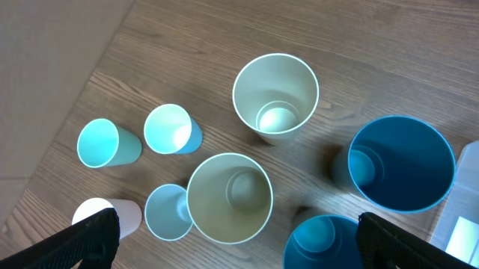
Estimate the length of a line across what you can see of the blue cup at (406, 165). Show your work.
Physical size ≈ 12.2 cm
Endpoints: (352, 140), (451, 187)
Size in pixels = √((451 - 352)² + (187 - 140)²) = 110 px
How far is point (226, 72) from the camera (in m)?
0.46
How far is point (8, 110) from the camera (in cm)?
41.5
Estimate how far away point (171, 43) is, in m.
0.49
